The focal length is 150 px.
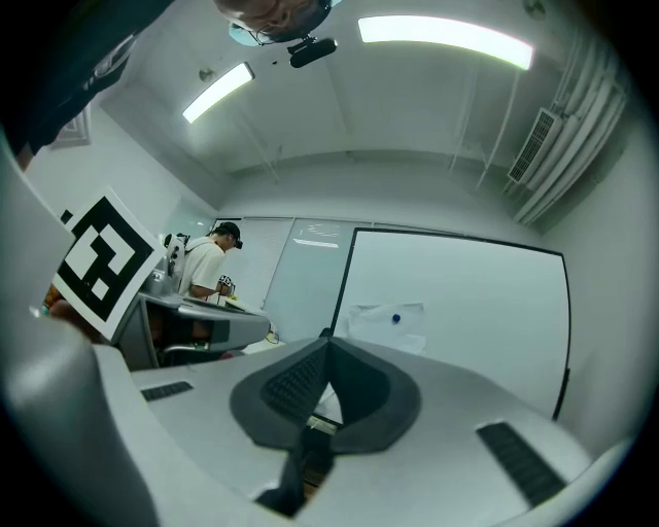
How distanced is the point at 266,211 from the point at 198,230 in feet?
5.77

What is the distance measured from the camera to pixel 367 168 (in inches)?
83.65

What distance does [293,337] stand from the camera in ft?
5.10

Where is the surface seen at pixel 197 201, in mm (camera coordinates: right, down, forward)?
(-2637, -1215, 2454)

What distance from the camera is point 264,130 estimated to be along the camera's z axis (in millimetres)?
1815

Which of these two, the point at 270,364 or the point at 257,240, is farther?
the point at 257,240

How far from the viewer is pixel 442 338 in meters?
0.46

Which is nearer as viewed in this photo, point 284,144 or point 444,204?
point 444,204

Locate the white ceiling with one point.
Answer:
[340,113]

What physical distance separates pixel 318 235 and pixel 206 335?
1894mm

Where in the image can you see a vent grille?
[538,143]

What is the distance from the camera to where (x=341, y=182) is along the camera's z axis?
214.8cm

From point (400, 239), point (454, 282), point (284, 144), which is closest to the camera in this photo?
point (454, 282)

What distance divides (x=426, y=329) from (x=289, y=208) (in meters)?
2.25

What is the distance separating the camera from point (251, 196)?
2665 millimetres

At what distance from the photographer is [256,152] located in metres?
2.23

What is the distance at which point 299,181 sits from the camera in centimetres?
241.1

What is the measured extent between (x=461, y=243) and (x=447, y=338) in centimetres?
40.5

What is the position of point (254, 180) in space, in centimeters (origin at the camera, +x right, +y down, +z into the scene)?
(-153.2, -168.5, 283.8)
